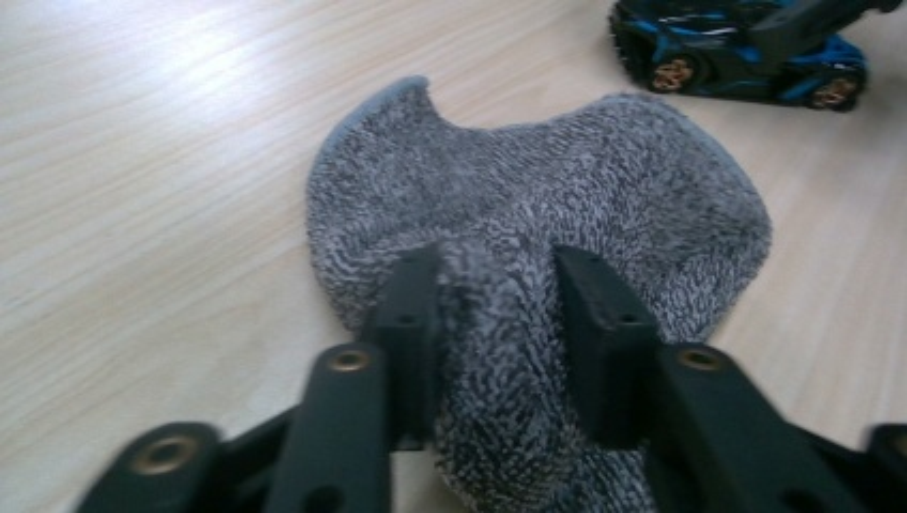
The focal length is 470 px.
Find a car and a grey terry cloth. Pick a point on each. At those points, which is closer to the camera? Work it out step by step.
Car: pixel (692, 52), depth ≈ 21.7 cm
Grey terry cloth: pixel (608, 180), depth ≈ 11.9 cm
Comparison: 11.9 < 21.7
Answer: grey terry cloth
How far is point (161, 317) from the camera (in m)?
0.138
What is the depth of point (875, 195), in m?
0.215
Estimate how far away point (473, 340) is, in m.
0.083
